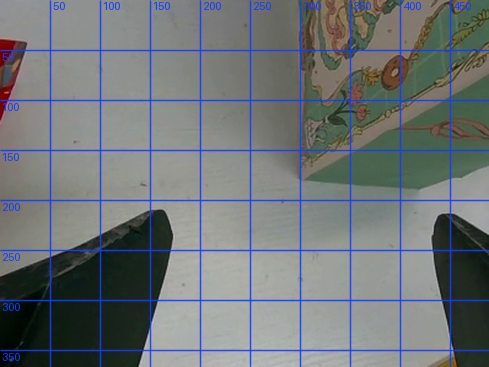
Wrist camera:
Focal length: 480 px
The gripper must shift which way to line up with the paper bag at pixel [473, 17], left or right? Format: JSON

{"result": "right"}

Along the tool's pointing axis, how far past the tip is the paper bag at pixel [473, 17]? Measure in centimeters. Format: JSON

{"result_cm": 10.6}

